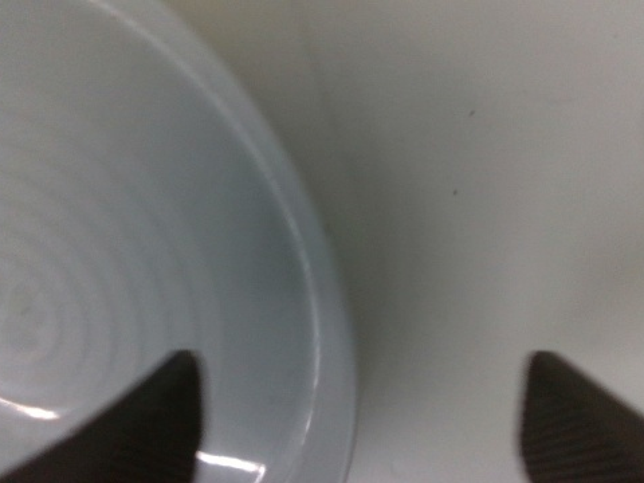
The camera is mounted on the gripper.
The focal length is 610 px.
Input: Give the depth of the grey bowl at (x=57, y=242) relative to the camera.
Output: 149 mm, roughly.
Input: Give the depth of the surface at (x=633, y=396) relative to the camera.
Output: 134 mm, roughly.
Input: Give the depth of the surface at (x=315, y=152) relative to the camera.
Output: 129 mm, roughly.
